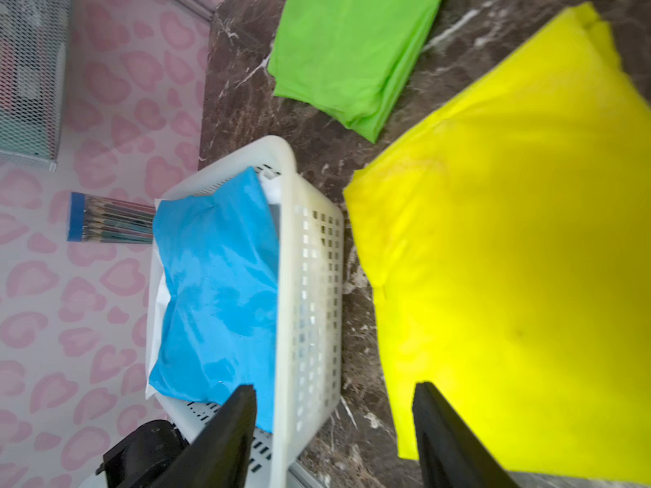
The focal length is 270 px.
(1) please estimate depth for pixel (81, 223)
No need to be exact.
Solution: 39 cm
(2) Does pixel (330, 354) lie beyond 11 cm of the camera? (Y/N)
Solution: Y
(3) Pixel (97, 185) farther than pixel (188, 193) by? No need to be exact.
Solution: 19 cm
